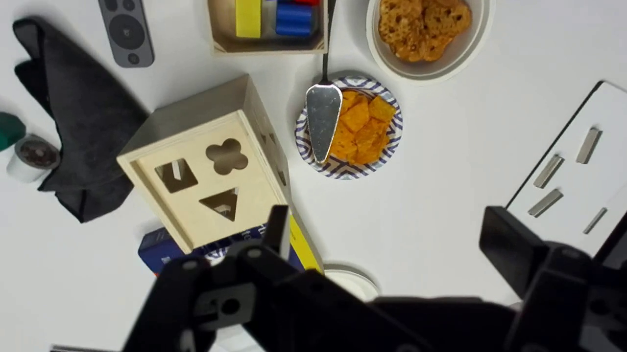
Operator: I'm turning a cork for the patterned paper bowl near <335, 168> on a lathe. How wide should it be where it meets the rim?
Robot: Approx. 13.5 centimetres
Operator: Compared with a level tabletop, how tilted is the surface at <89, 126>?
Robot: Approx. 8°
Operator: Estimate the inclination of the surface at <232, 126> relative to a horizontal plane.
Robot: Approx. 10°
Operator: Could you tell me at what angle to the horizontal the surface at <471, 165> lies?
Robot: Approx. 0°
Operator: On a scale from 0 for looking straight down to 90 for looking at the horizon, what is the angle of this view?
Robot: Approx. 30°
